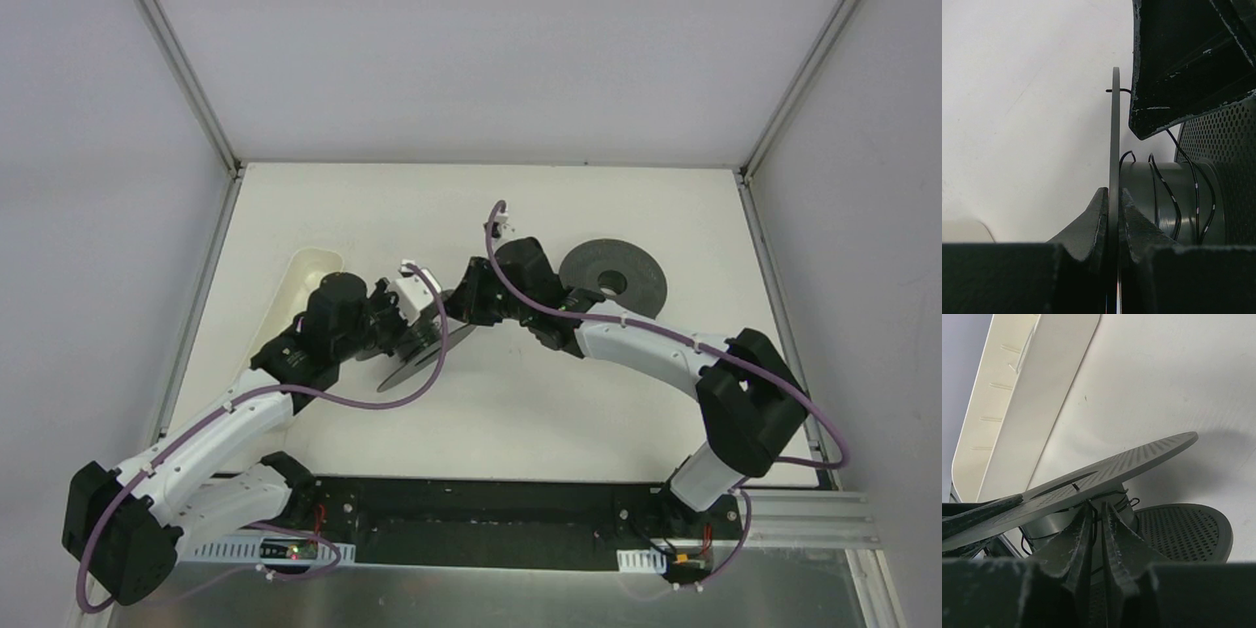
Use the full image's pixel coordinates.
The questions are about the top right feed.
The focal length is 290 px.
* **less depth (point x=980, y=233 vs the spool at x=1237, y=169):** The spool at x=1237, y=169.
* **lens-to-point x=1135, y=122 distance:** 15.9 cm.
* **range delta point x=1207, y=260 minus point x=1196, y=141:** -17.5 cm.
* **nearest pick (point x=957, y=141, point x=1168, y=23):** Point x=1168, y=23.
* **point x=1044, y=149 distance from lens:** 36.3 cm.
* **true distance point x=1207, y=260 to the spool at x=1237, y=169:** 13.9 cm.
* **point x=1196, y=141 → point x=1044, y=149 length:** 20.8 cm.
